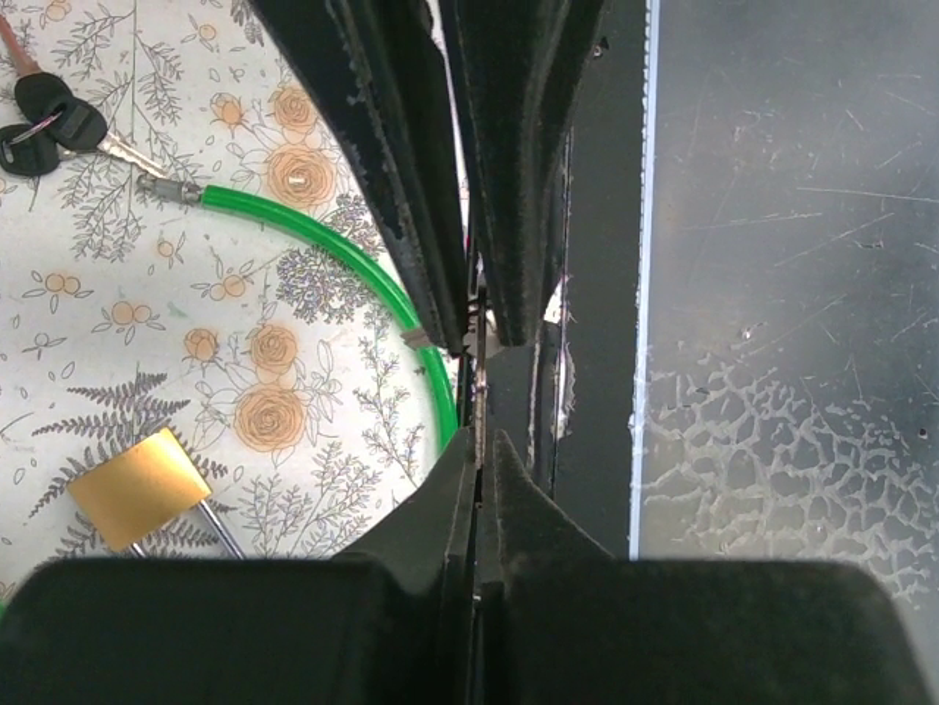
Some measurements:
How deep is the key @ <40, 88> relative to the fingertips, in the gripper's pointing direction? 24.5 cm
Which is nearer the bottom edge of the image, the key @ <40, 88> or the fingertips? the fingertips
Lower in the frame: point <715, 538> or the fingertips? point <715, 538>
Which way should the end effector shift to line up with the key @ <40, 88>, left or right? left
